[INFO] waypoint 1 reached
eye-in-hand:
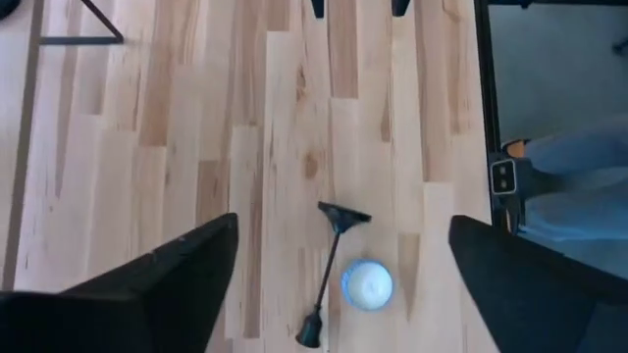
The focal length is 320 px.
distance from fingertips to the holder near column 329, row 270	33.4 cm
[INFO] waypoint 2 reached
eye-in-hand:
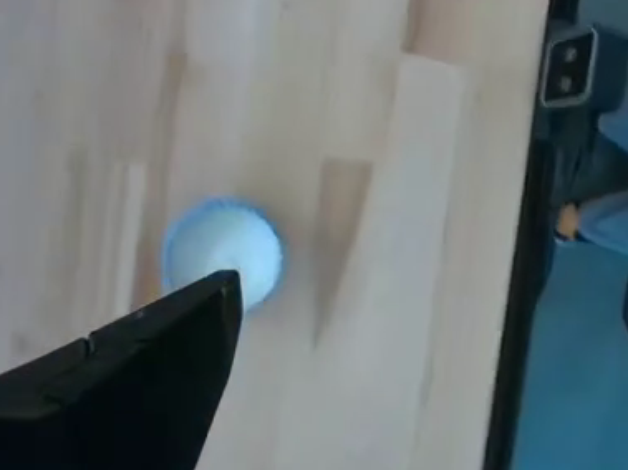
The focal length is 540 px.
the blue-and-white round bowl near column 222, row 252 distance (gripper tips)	20.1 cm
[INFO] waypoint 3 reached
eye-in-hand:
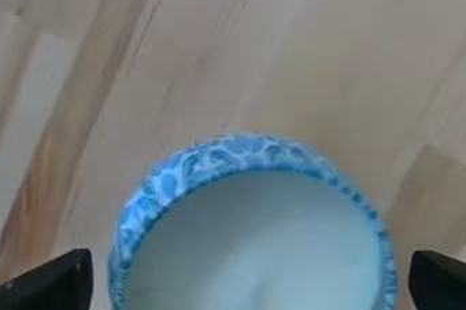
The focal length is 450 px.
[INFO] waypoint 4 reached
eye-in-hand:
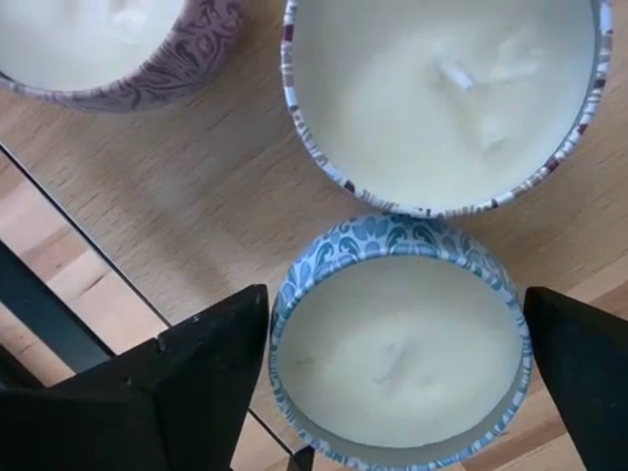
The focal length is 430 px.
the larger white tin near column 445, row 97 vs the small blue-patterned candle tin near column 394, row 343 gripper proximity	The small blue-patterned candle tin
